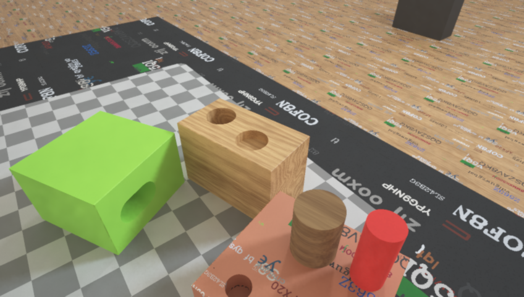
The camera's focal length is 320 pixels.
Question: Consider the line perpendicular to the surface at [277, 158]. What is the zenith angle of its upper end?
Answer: 0 deg

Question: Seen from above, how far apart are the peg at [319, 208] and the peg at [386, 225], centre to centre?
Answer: 2.8 cm

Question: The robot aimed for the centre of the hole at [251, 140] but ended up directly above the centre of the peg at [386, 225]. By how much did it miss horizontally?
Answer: 11.6 cm

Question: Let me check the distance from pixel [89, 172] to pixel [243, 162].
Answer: 10.2 cm

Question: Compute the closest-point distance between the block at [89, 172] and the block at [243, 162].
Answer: 0.5 cm

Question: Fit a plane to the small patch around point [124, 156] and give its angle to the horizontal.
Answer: 0 deg

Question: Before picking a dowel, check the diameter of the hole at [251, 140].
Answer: 2.4 cm

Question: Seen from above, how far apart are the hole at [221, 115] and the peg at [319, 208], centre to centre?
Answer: 13.1 cm

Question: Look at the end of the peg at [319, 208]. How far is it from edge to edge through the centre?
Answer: 2.4 cm

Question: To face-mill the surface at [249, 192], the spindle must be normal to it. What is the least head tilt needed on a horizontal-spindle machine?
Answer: 0 deg

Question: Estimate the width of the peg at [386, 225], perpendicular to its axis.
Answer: 1.6 cm

